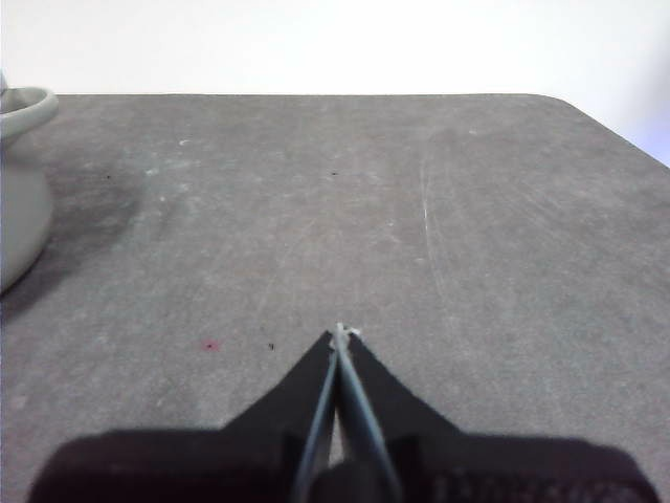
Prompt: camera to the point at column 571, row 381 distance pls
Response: 27.3 cm.

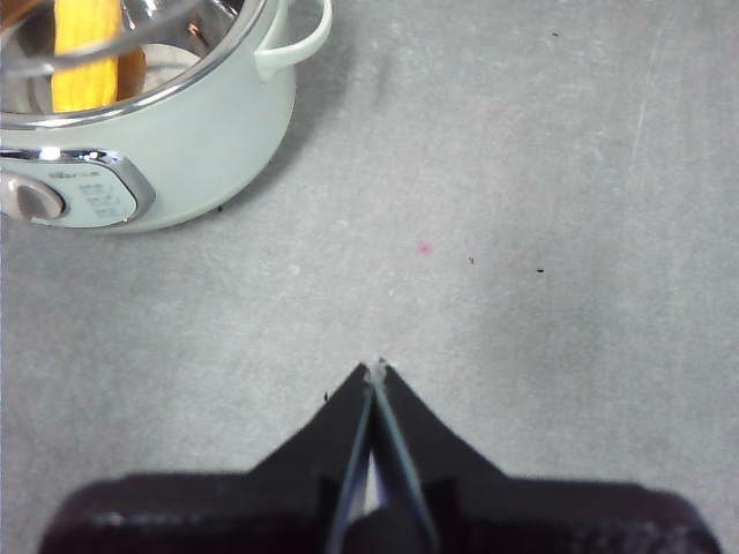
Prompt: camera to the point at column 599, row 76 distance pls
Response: 48.0 cm.

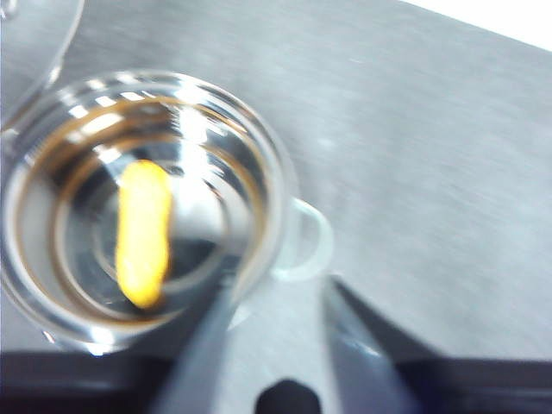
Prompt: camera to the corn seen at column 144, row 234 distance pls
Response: 35.5 cm.

